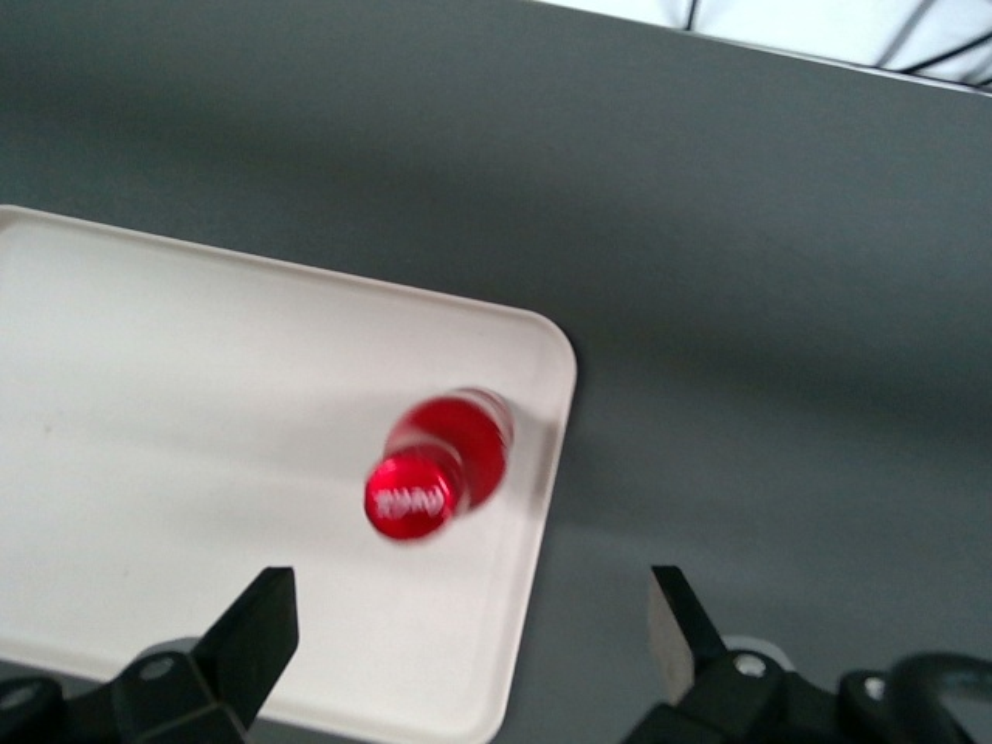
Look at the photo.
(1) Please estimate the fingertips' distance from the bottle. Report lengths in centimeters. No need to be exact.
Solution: ~4 centimeters
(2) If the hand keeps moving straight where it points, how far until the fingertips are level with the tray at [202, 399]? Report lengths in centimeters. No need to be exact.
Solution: ~20 centimeters
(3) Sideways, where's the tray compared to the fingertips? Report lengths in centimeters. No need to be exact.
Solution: left 17 centimeters
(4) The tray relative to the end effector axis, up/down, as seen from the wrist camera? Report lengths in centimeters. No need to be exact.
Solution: up 1 centimeter
